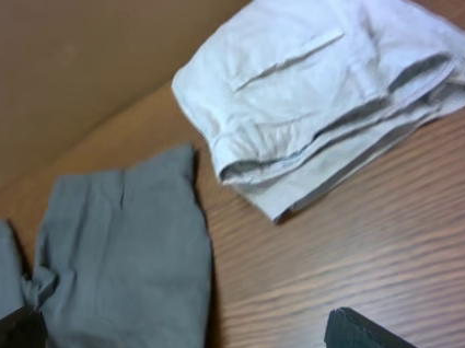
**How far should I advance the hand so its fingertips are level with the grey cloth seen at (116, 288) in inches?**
about 11.9 in

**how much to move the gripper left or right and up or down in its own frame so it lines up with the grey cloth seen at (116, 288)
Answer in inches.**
left by 3.6 in, down by 9.2 in

